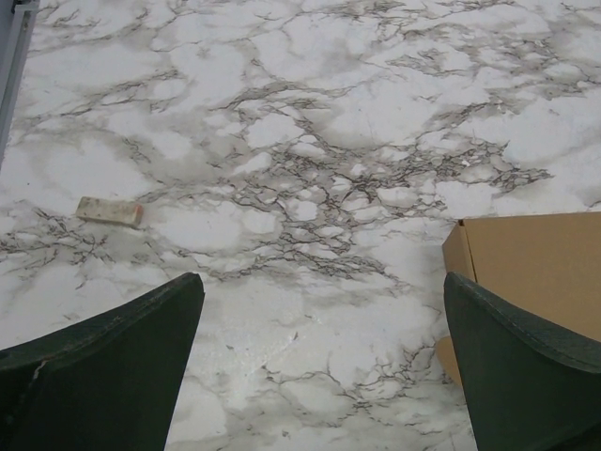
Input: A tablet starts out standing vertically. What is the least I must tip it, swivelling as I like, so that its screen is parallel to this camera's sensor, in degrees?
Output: 67
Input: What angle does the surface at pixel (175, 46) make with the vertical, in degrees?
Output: 90
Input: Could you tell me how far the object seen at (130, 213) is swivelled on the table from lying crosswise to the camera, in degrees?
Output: 7
